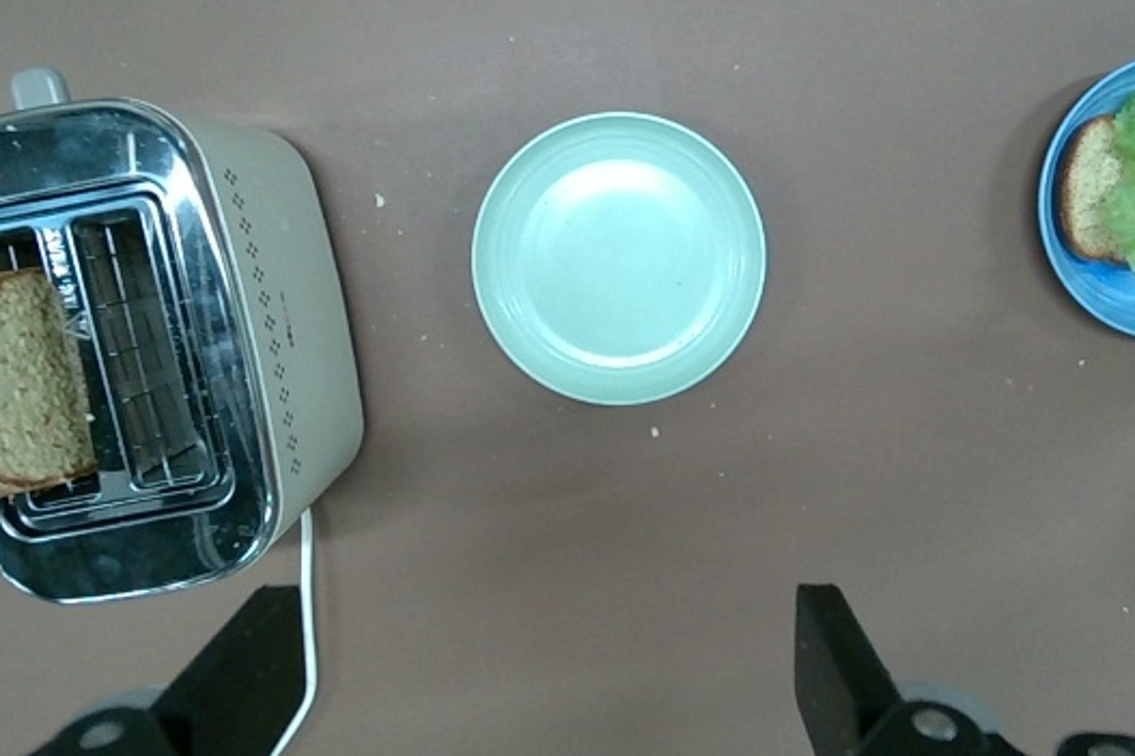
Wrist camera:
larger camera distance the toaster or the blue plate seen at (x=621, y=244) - the blue plate
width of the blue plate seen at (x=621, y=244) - 19.8cm
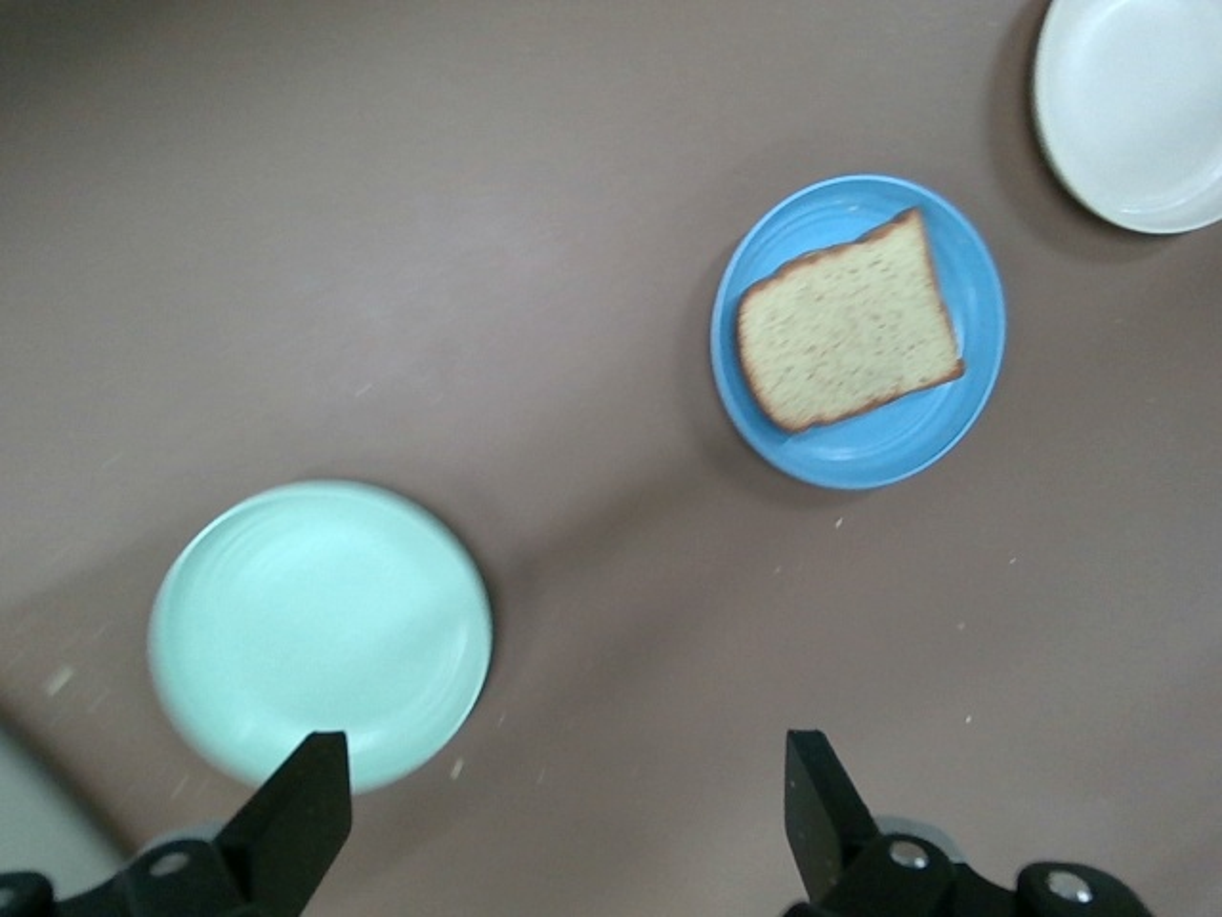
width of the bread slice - 13.3cm
